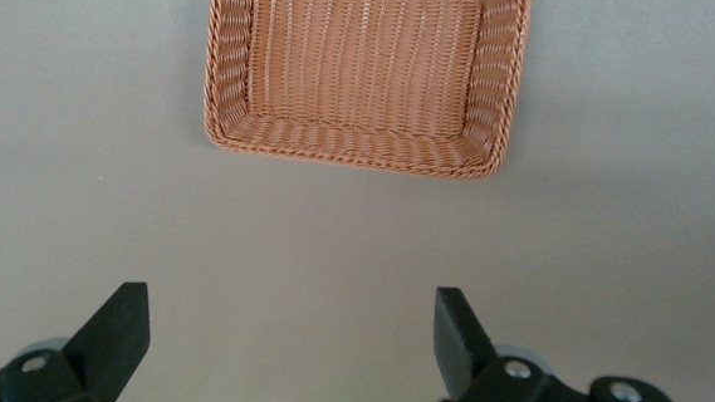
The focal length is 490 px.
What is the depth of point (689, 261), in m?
0.627
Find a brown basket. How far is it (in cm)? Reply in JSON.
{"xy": [360, 52], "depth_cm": 59.4}
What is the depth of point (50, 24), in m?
0.601
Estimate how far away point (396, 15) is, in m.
0.584
